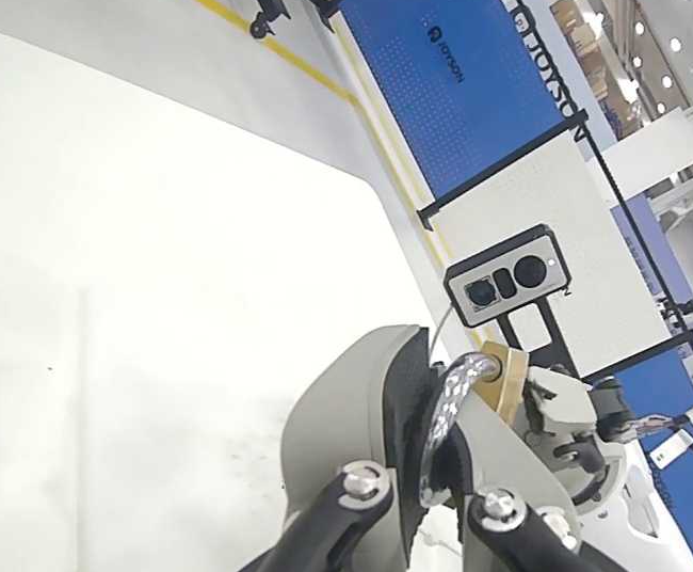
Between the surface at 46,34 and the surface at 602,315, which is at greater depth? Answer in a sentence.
The surface at 602,315 is more distant.

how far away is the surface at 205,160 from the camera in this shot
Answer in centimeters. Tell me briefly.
47.7 cm or so.

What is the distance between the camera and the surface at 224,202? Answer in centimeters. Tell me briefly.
Depth: 47.2 cm.

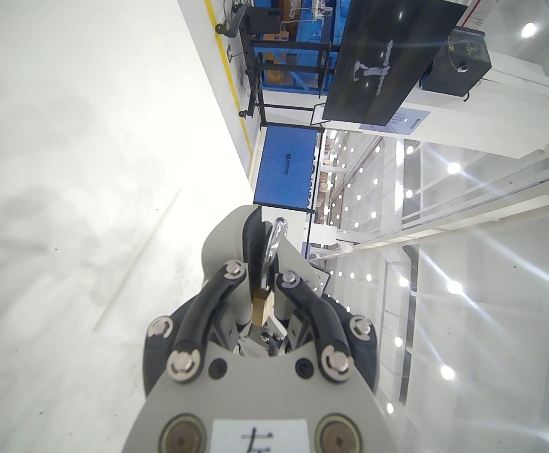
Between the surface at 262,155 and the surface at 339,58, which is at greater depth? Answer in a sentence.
The surface at 262,155 is more distant.

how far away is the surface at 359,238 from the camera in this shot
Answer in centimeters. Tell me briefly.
607.4 cm or so.

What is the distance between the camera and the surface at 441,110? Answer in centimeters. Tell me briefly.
Depth: 258.2 cm.

